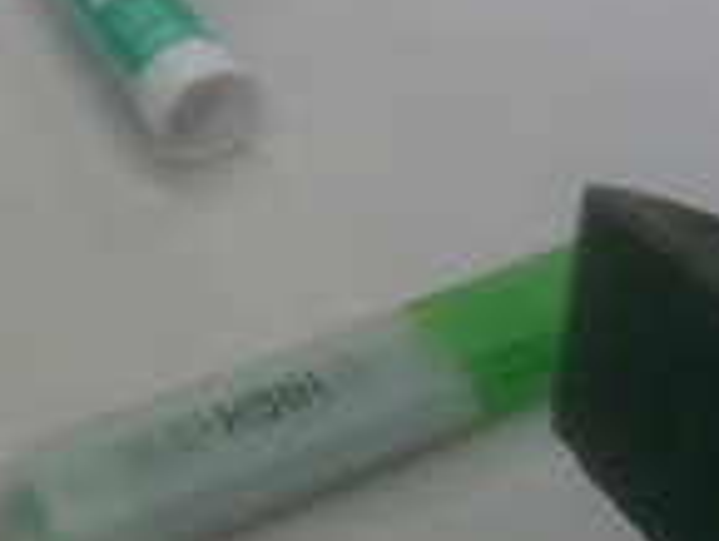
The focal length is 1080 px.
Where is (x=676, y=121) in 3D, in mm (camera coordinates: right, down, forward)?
(71, -35, 273)

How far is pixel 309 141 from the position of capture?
257 mm

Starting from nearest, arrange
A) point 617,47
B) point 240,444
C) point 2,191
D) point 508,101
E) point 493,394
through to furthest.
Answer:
point 240,444 → point 493,394 → point 2,191 → point 508,101 → point 617,47

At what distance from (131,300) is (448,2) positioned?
0.448 feet

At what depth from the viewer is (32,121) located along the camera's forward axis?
0.253m

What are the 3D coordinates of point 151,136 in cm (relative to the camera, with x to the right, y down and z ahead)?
(-4.9, -3.2, 25.3)

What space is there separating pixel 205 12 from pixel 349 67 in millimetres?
45

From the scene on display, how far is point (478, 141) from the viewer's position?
262 millimetres

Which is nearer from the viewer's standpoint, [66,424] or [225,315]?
[66,424]

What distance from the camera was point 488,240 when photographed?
9.44 inches

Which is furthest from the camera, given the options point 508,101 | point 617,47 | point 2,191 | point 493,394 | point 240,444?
point 617,47

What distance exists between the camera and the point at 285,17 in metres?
0.293

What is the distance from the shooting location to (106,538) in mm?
165

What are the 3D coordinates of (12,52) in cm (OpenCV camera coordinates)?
(-9.1, -5.8, 27.2)

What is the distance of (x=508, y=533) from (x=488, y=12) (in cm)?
15.6

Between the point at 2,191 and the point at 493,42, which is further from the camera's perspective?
the point at 493,42

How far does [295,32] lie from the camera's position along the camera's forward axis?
0.945ft

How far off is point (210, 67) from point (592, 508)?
0.114m

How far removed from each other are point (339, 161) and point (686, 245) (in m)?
0.164

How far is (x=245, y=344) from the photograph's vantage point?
213 mm

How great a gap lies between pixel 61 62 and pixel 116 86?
0.019 metres

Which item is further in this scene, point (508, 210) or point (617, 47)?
point (617, 47)

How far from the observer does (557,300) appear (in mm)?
210
